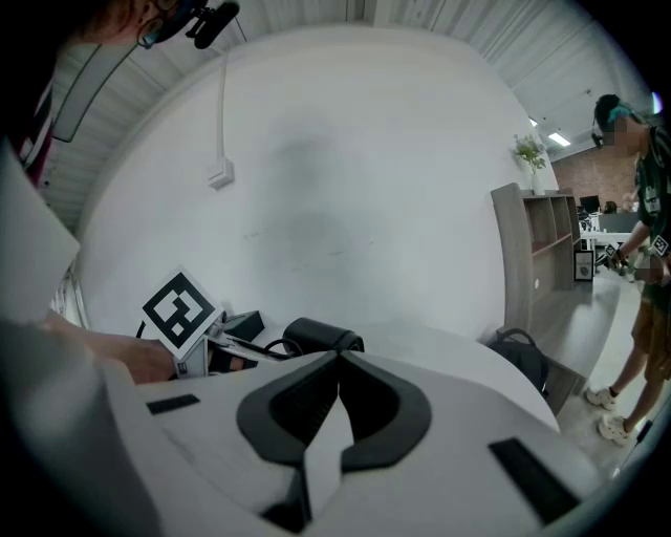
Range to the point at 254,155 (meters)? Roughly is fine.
0.45 meters.

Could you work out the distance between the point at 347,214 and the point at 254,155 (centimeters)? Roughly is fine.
Close to 40 centimeters.

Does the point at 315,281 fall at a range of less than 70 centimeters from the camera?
yes

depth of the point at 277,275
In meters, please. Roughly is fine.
About 0.49 meters from the camera.

